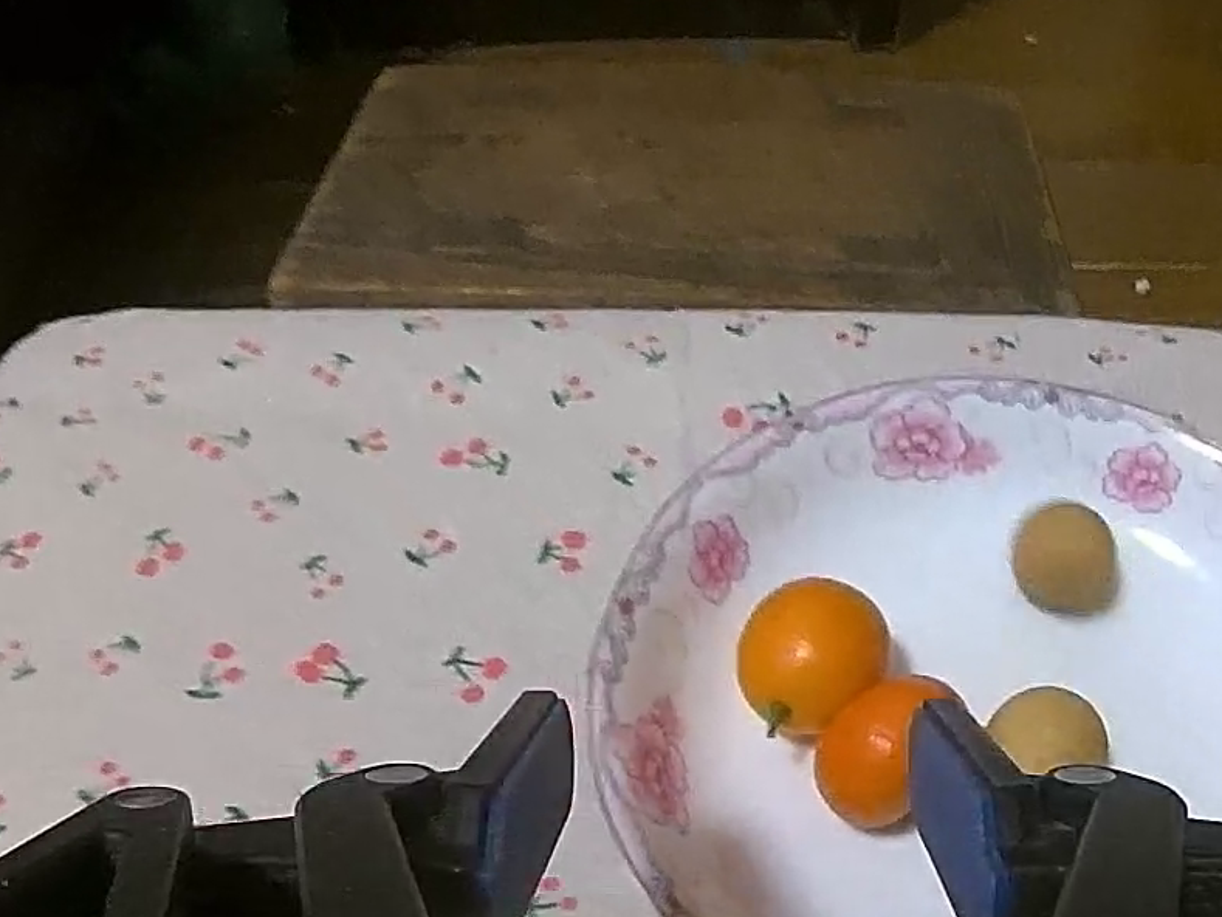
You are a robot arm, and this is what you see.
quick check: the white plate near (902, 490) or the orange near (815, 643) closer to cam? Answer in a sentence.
In the comparison between the white plate near (902, 490) and the orange near (815, 643), the closer to the camera is the orange.

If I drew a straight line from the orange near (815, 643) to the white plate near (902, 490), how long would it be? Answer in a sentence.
Going straight from the orange near (815, 643) to the white plate near (902, 490) covers 69 mm.

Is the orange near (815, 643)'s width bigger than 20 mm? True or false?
True

